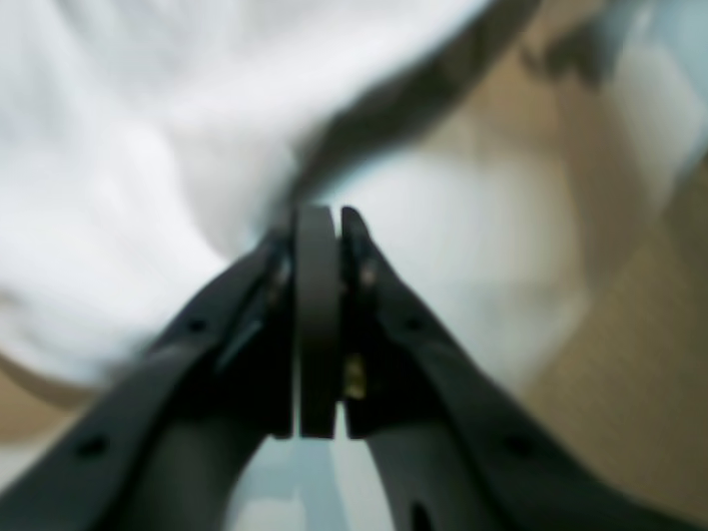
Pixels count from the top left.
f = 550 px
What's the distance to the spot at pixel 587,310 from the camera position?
Roughly 19.4 cm.
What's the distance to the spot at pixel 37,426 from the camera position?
Roughly 14.2 cm.
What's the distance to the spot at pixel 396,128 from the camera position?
Roughly 18.1 cm.
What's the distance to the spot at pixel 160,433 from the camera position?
Roughly 6.4 cm.
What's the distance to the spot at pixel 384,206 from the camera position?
Roughly 17.6 cm.
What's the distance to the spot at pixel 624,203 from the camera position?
Roughly 20.0 cm.
